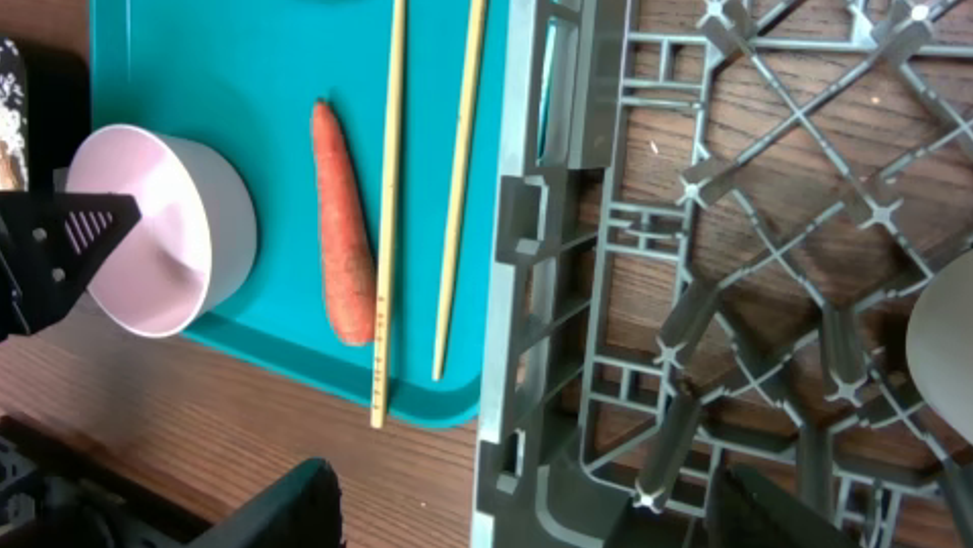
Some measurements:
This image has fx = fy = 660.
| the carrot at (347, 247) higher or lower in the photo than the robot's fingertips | higher |
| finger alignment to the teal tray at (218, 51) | 18 cm to the left, then 2 cm up |
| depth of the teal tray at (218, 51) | 38 cm |
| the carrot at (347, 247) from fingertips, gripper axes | 9 cm to the left, then 7 cm down, then 24 cm forward |
